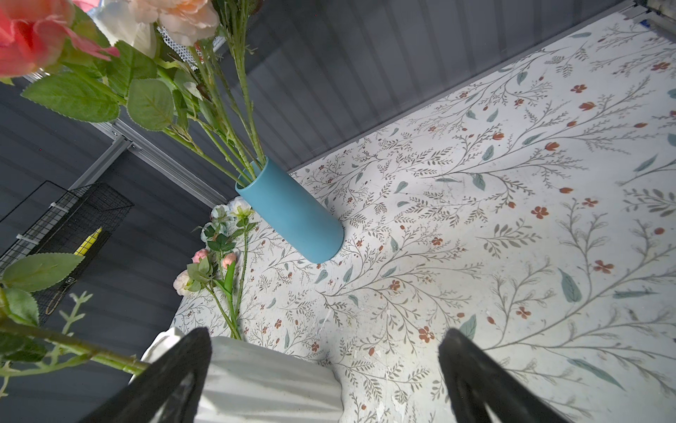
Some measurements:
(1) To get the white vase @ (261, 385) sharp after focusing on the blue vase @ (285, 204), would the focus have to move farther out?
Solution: no
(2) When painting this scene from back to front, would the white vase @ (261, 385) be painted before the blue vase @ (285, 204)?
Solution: no
